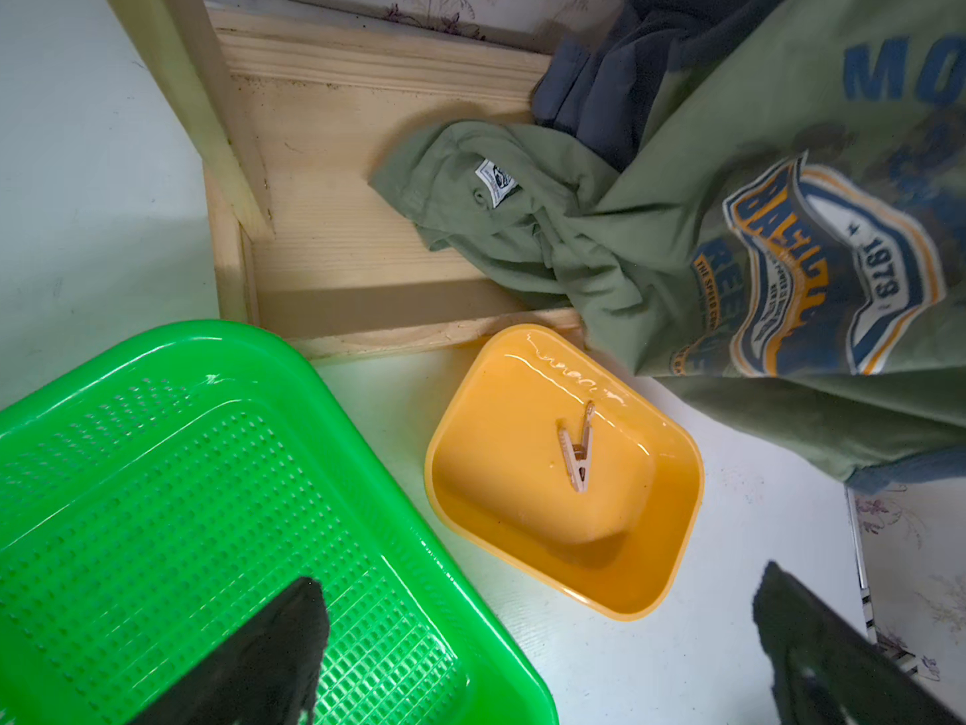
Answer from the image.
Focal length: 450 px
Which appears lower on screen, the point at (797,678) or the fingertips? the point at (797,678)
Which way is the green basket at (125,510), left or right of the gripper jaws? left
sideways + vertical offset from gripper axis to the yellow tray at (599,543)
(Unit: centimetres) right 5 centimetres, then down 27 centimetres
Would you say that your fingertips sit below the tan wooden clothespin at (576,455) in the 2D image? yes
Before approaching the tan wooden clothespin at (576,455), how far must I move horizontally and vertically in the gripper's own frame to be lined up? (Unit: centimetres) right 3 centimetres, then down 20 centimetres
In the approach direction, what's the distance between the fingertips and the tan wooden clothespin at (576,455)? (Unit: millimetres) approximately 281 millimetres
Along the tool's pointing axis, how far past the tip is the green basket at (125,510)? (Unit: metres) approximately 0.16 metres
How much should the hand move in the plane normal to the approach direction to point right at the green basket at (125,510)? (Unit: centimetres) left 28 centimetres, then down 14 centimetres
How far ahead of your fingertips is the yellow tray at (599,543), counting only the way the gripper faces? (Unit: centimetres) approximately 24 centimetres
